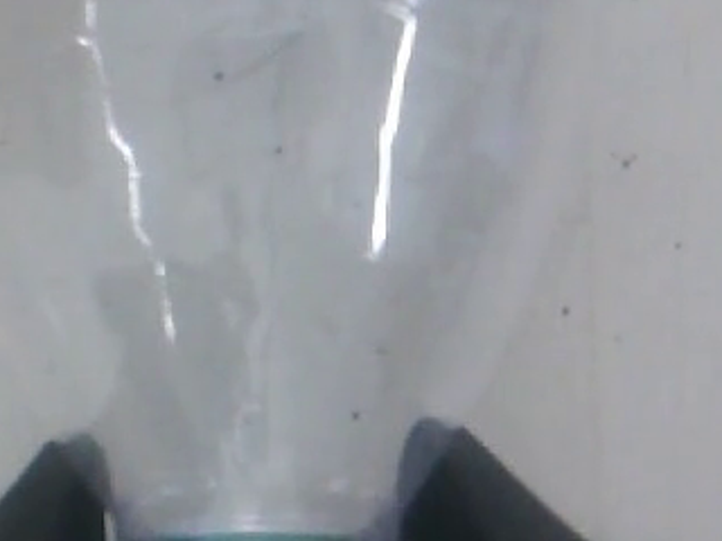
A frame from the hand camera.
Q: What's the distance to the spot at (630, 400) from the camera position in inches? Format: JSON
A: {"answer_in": 5.9}
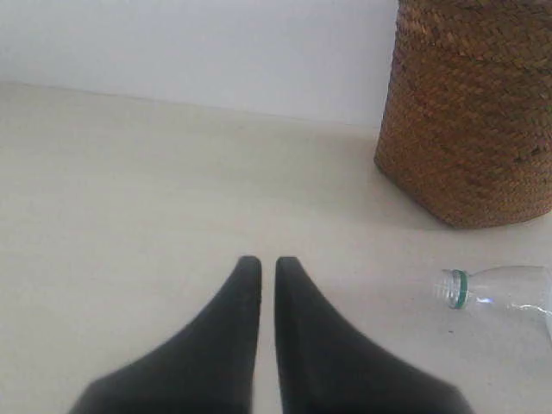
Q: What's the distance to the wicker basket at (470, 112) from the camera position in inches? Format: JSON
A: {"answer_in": 15.7}
